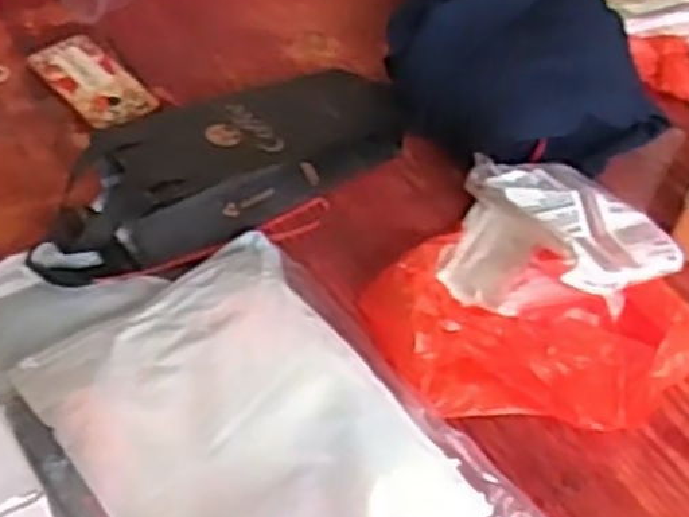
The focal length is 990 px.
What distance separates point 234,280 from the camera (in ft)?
2.757

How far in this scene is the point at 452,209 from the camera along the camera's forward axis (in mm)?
989

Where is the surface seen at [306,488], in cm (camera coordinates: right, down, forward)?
(-2.8, 16.9, 72.7)

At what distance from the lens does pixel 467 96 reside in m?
0.968

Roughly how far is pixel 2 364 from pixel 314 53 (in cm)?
54.6

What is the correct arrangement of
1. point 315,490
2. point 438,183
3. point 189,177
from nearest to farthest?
point 315,490
point 189,177
point 438,183

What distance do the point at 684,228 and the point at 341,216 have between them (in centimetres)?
35.2

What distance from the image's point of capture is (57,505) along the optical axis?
74.1cm

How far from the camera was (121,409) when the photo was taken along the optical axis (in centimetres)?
76.9

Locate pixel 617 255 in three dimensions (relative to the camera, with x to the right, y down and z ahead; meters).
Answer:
(0.235, -0.003, 0.850)

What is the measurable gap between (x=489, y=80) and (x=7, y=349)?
0.501 meters

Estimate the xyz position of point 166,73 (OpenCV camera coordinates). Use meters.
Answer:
(-0.199, -0.206, 1.114)

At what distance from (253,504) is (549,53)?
50.1 centimetres

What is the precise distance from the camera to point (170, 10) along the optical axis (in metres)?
1.191

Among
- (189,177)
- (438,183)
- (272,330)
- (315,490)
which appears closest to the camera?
(315,490)

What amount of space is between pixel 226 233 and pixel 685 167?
0.489m

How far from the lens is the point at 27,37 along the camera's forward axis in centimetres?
115.4

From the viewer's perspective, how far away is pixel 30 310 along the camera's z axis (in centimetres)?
86.8

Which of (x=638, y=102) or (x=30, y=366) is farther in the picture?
(x=638, y=102)

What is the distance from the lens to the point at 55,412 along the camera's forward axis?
30.21 inches

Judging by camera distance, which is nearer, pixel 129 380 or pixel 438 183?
pixel 129 380

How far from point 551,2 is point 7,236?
0.570 meters

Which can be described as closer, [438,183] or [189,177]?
[189,177]
